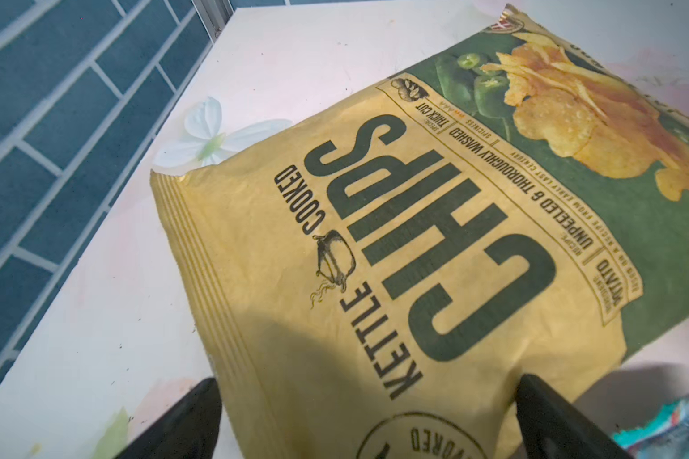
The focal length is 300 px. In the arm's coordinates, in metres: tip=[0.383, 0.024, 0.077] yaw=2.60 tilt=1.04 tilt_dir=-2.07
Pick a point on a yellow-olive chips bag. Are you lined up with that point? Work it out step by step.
Yellow-olive chips bag: pixel (486, 225)
Going straight down, the gripper lands at: (365, 388)
Offset right in the picture ≈ 0.047 m
Offset up in the picture ≈ 0.049 m
Picture right, in the arm's axes = (cos(yaw), sin(yaw)) = (cos(2.60), sin(2.60)) = (-0.857, 0.516)
Picture up, in the arm's axes = (-sin(yaw), cos(yaw)) = (-0.516, -0.857)
Move = offset right · picture right + offset up · picture up = 0.047 · (-0.857, 0.516) + 0.049 · (-0.516, -0.857) = (-0.066, -0.018) m
Goal = tip + move = (0.383, 0.024) + (-0.066, -0.018) = (0.317, 0.006) m
Distance to move = √((-0.066)² + (-0.018)²) = 0.068 m
Lined up (within 0.02 m)? 0.068 ≥ 0.02, so no
